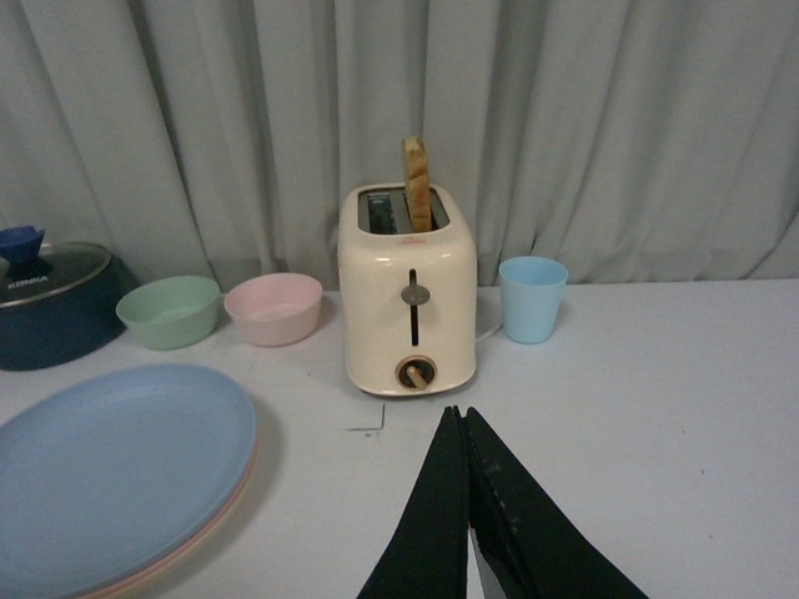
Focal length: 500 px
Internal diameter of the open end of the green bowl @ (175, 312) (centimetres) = 10.6
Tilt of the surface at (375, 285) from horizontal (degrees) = 84
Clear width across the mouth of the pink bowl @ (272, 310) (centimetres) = 10.9
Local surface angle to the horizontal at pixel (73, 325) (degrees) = 84
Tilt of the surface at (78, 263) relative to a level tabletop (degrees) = 7
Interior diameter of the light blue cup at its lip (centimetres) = 7.5
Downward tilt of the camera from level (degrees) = 28
